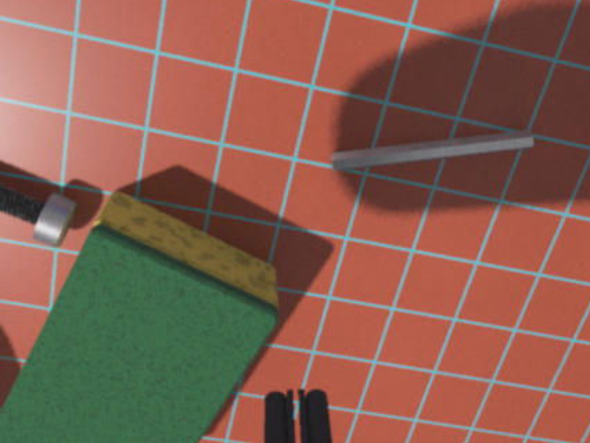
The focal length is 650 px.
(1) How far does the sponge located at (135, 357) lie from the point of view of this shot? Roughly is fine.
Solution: 7 in.
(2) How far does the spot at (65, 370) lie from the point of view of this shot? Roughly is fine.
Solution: 7 in.
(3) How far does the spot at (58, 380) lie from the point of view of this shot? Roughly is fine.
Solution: 7 in.
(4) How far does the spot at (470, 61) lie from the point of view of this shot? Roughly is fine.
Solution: 8 in.
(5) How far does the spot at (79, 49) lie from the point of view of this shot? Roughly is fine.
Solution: 7 in.
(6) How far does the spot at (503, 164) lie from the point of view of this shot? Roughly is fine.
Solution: 8 in.
